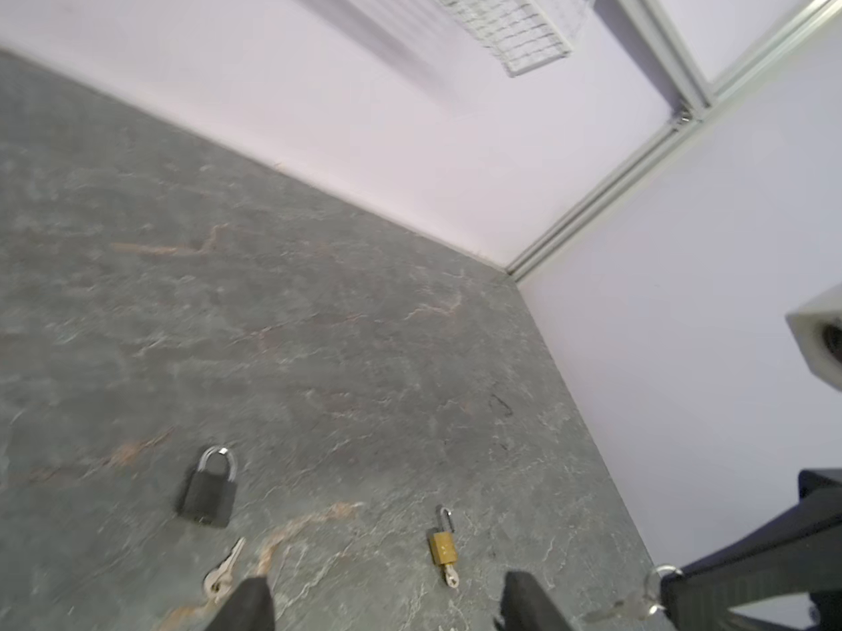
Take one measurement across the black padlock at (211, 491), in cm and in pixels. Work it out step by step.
Physical span ≈ 5.6 cm
Edges: (201, 523), (227, 447)
Span in the image = √((227 − 201)² + (523 − 447)²) = 80 px
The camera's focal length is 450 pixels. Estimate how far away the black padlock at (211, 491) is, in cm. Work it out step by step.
Depth = focal length × physical span / span in the image = 450 × 5.6 / 80 = 31.5 cm
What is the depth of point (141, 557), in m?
0.267
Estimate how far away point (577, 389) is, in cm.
81.2
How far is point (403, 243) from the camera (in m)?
0.687
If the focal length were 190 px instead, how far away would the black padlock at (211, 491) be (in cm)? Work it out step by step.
Depth = focal length × physical span / span in the image = 190 × 5.6 / 80 = 13.3 cm
